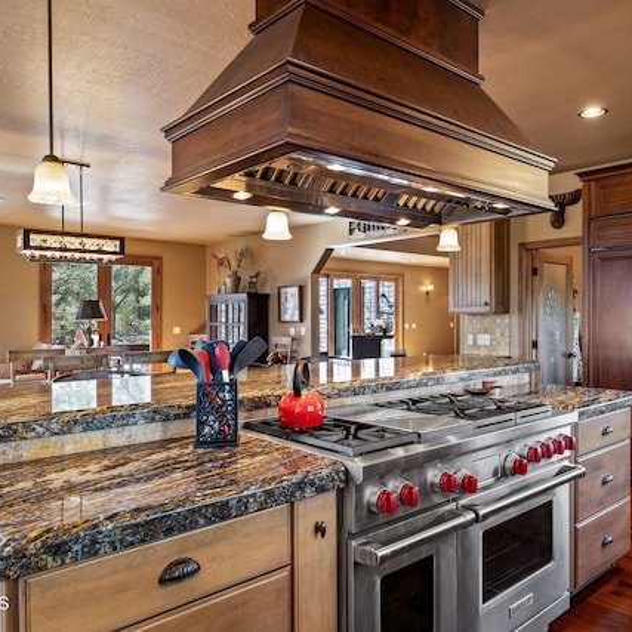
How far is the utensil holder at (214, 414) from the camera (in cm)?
173.0
